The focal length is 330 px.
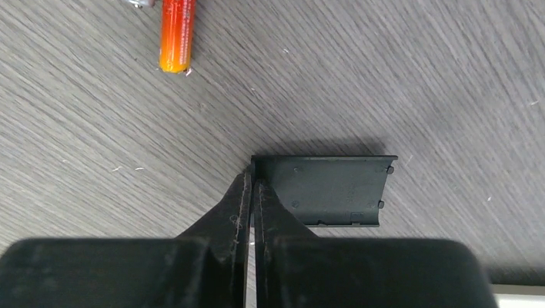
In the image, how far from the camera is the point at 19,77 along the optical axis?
0.12m

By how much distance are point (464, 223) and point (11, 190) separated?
223 mm

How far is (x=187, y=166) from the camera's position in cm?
14.4

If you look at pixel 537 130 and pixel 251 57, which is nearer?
pixel 251 57

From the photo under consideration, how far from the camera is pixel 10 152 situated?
5.18 inches

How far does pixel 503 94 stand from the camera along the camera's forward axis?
142 millimetres

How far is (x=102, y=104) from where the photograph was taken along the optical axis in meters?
0.12

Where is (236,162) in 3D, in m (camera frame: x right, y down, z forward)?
(-0.016, 0.004, 0.146)

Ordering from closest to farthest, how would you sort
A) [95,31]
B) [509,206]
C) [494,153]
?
[95,31], [494,153], [509,206]

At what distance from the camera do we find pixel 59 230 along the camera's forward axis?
0.16 metres

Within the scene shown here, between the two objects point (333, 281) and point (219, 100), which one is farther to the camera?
point (219, 100)

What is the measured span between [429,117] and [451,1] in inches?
1.82

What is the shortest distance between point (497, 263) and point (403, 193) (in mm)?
92

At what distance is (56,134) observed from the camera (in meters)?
0.13

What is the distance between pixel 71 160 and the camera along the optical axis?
137 mm

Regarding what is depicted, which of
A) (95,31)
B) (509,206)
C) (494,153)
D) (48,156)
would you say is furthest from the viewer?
(509,206)

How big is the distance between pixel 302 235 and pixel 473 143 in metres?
0.11

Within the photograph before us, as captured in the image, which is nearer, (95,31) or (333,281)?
(333,281)

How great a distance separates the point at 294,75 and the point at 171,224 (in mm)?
93

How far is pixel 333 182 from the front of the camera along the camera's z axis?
15.0 cm

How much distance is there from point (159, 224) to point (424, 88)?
134 mm

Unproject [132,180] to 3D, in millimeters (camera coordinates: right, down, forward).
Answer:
(-62, 12, 145)

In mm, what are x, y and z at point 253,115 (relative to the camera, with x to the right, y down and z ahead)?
(-8, -16, 135)
